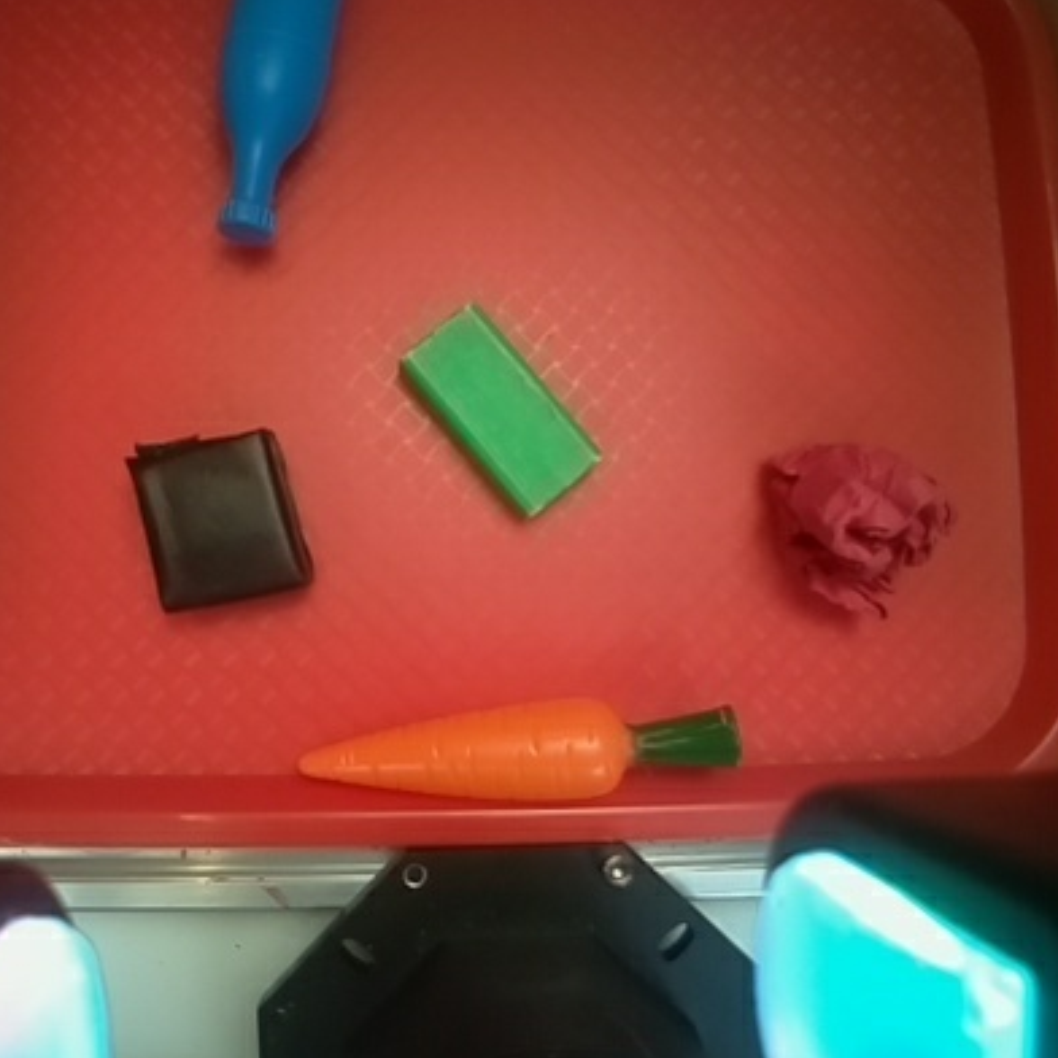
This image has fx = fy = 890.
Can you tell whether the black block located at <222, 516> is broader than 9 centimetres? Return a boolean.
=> false
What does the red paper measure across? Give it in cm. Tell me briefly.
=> The red paper is roughly 4.9 centimetres across.
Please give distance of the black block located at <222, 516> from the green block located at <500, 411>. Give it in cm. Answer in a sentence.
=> In the real scene, the black block located at <222, 516> and the green block located at <500, 411> are separated by 8.6 centimetres, point to point.
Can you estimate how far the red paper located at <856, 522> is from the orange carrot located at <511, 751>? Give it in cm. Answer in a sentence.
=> The Euclidean distance from the orange carrot to the red paper measures 11.3 centimetres.
